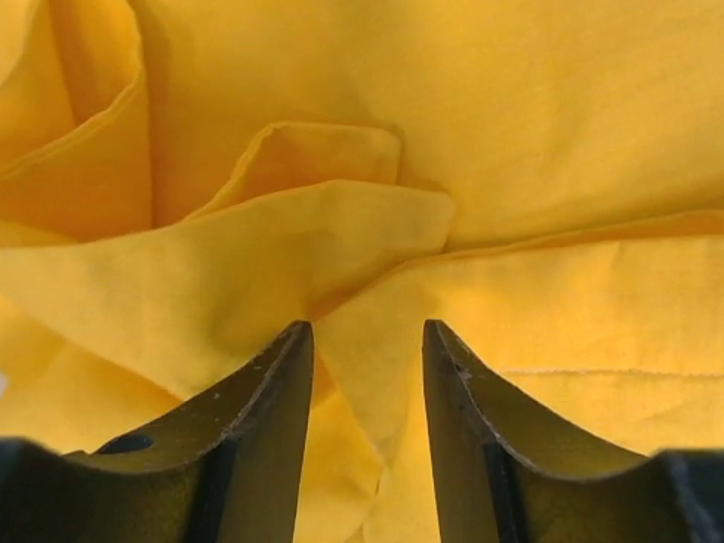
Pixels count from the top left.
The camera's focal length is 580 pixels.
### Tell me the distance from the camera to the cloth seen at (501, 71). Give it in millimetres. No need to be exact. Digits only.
146

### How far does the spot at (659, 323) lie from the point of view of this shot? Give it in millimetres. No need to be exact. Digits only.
166

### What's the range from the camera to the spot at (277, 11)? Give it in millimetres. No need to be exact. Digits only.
149

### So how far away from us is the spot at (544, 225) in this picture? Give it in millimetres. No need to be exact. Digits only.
163

